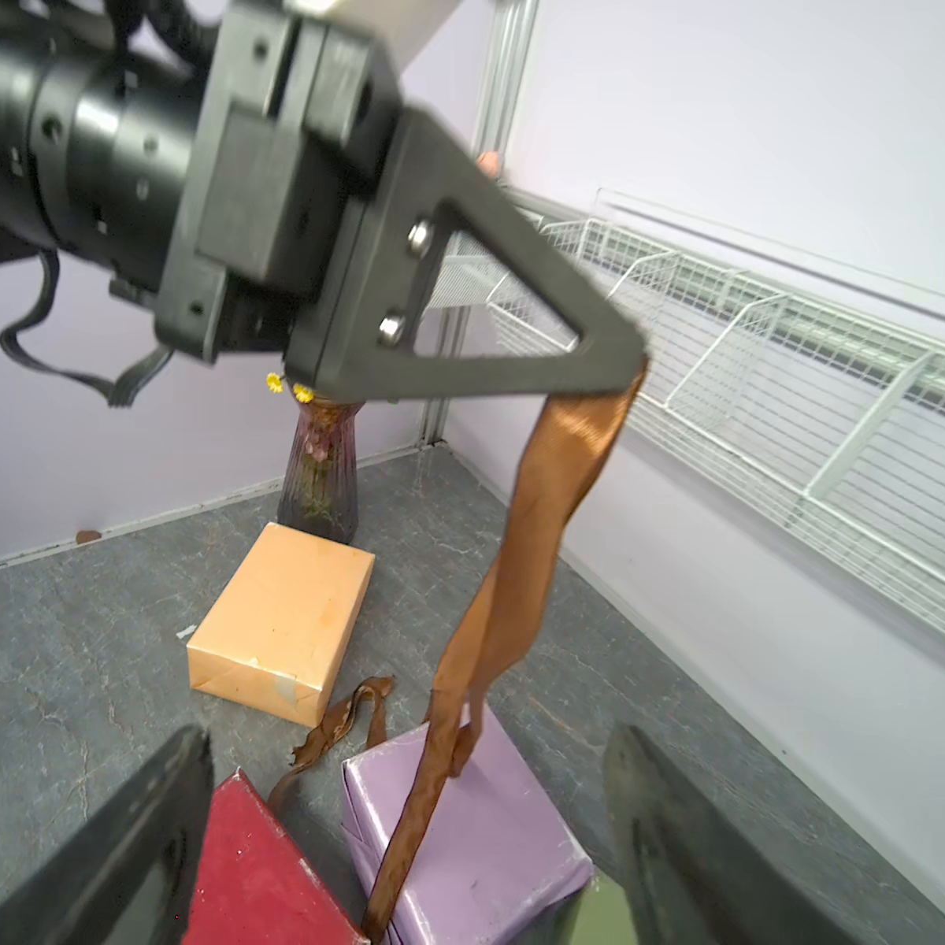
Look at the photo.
Q: How far off are the gripper fingertips from the lilac box seen at [502, 861] in millimetres? Digits only.
A: 350
Q: In the wrist image, what vertical offset does the red box seen at [266, 900] have from the end effector's pointing axis in millimetres? Digits only. Positive means up.
A: -292
Q: From fingertips to the brown ribbon seen at [581, 424], what's the distance in millimetres? Digits only.
A: 76
Q: Is the gripper currently to the right of the red box seen at [266, 900], so that it must move left?
A: Yes.
